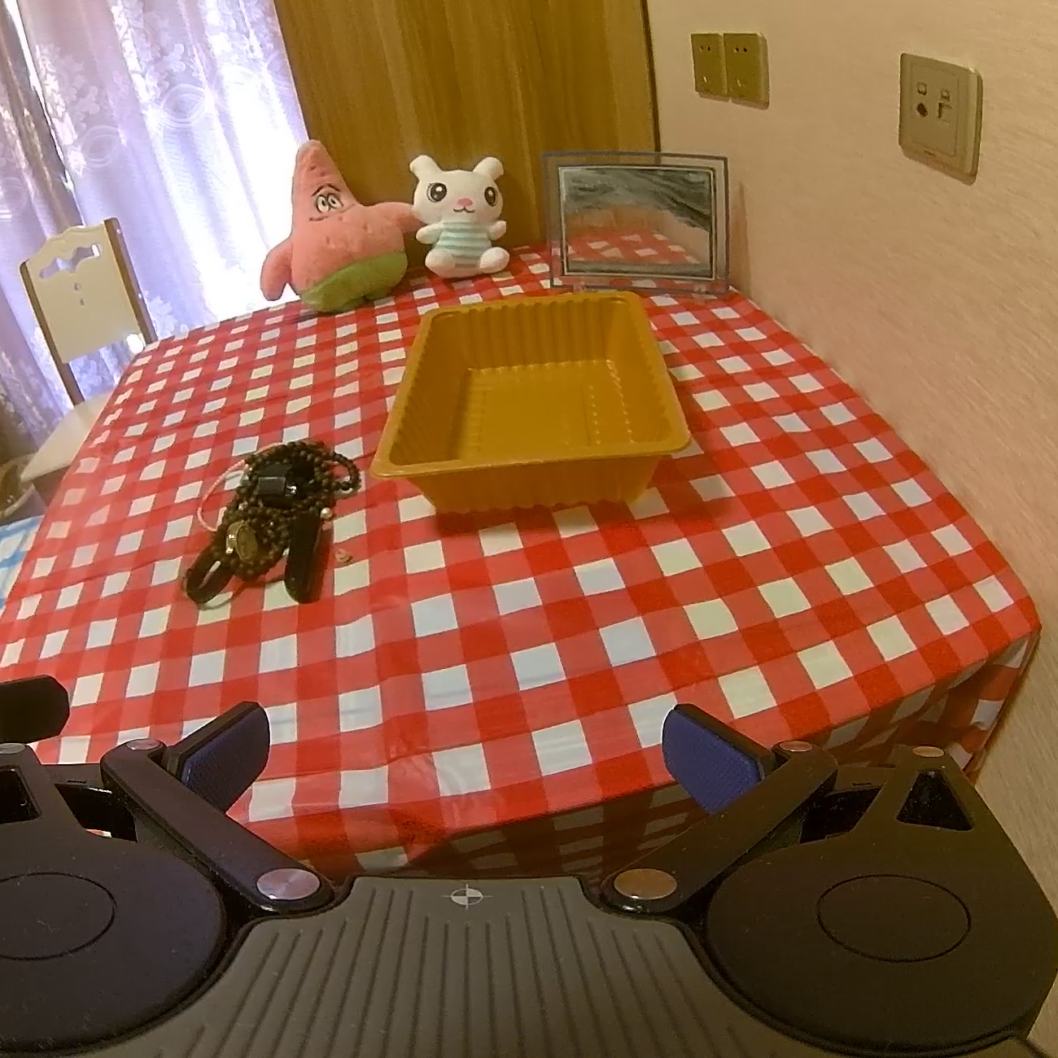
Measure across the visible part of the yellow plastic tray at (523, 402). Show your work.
Real size ≈ 21.0 cm
Edges: (391, 412), (674, 391)
Apparent size = √((674 - 391)² + (412 - 391)²) = 284 px
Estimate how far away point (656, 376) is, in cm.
42.7
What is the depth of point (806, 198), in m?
0.460
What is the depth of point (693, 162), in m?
0.552
